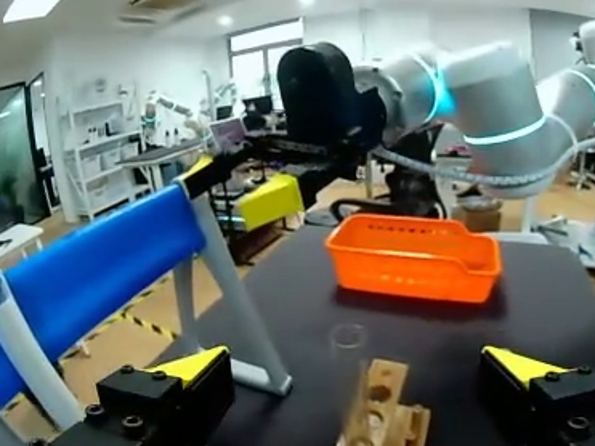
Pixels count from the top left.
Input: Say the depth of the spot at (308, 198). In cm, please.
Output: 22.6 cm.
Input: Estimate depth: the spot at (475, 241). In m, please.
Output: 0.582 m.
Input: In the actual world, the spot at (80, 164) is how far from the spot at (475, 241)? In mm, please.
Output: 4430 mm.
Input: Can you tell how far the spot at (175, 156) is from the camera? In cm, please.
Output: 297.1 cm.
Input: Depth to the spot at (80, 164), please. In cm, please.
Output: 364.0 cm.
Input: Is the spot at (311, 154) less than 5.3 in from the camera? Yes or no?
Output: No.
